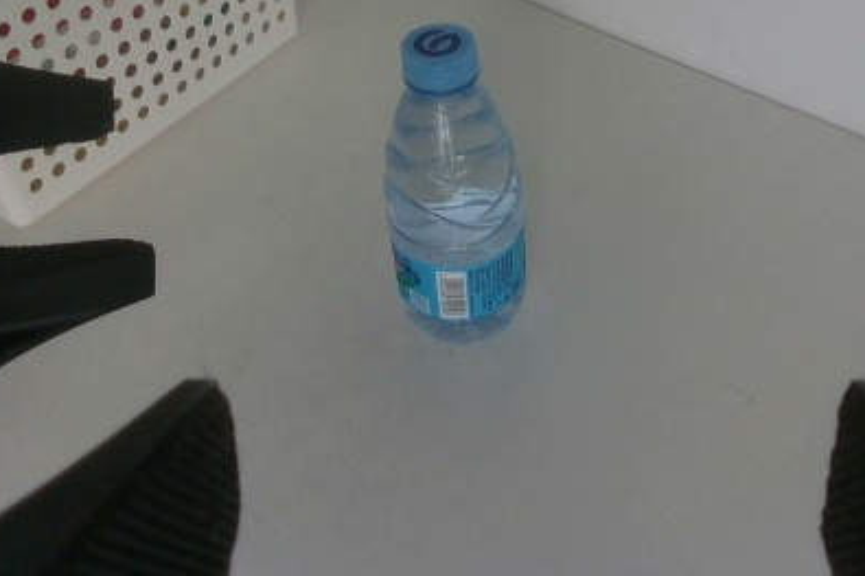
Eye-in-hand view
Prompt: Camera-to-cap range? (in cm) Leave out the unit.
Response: 40.4

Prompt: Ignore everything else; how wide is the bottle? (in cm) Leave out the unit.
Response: 6.0

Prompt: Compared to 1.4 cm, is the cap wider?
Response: yes

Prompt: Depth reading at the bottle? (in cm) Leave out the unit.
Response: 42.7

